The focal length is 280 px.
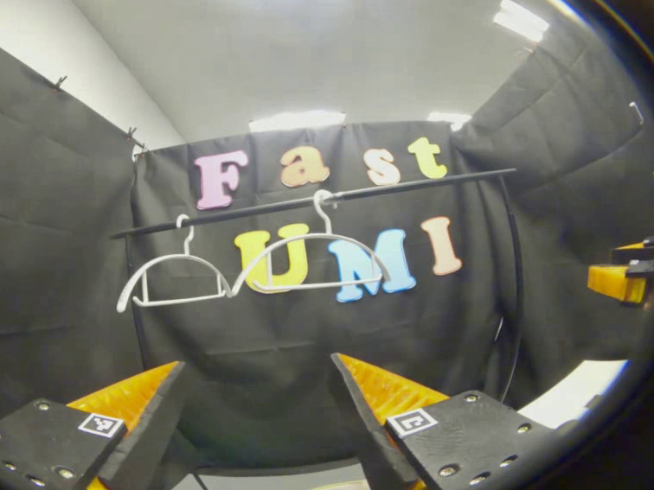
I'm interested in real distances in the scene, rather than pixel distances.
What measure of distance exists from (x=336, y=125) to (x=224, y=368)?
57.47 inches

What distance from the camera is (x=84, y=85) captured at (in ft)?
2.891

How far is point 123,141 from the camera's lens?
114.1 centimetres

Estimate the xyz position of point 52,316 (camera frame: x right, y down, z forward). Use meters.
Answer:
(-0.825, 0.298, 0.519)

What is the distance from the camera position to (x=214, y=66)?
1780 mm

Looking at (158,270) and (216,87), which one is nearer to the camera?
(158,270)

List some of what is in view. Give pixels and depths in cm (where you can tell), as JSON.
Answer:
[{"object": "curved black side bar", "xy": [519, 276]}, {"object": "black rail", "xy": [324, 199], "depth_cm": 54.4}]

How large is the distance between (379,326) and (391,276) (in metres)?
0.240

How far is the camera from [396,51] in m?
1.803

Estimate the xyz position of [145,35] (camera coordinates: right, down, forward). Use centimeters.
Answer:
(-125.6, -186.2, 118.7)

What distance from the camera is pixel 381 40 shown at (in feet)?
5.499

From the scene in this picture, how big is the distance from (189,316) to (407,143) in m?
1.425

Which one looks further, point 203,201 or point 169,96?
point 169,96

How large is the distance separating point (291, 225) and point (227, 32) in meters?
1.845

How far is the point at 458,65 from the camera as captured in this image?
1881 millimetres

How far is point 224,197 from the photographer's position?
1.242 meters

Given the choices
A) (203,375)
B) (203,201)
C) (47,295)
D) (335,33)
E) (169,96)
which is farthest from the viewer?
(169,96)

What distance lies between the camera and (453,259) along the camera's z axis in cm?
117.2
